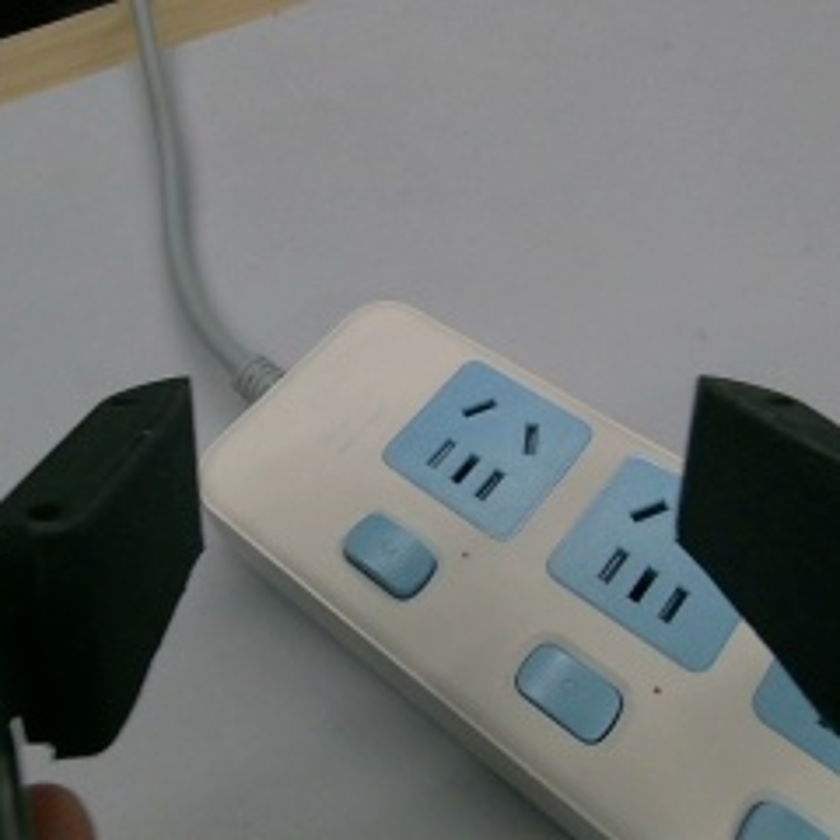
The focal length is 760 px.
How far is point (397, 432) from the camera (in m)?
0.168
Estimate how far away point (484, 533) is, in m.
0.153
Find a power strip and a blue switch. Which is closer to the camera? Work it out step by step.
Power strip: at (446, 505), depth ≈ 15.7 cm
Blue switch: at (558, 684), depth ≈ 13.5 cm
Comparison: 13.5 < 15.7
Closer to the camera: blue switch
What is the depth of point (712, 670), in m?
0.134
